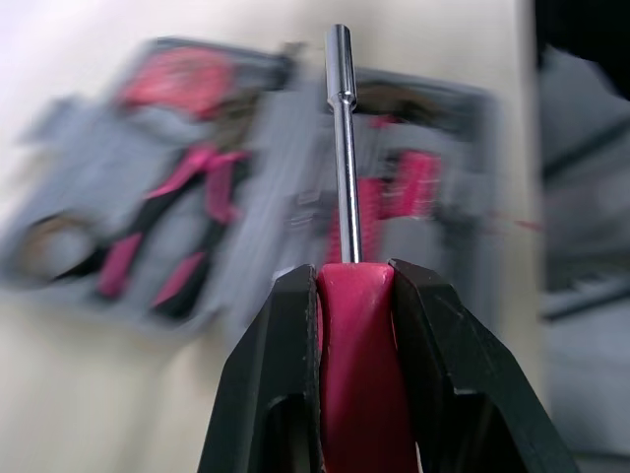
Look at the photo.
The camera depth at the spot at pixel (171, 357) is 17.2 centimeters.
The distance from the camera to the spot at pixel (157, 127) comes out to 23.3 centimeters.
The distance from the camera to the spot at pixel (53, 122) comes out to 23.4 centimeters.
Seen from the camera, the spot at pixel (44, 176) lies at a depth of 20.4 centimeters.
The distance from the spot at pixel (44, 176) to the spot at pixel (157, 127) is 6.6 centimeters.
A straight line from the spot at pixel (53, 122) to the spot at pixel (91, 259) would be 10.9 centimeters long.
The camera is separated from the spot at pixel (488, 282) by 18.3 centimeters.
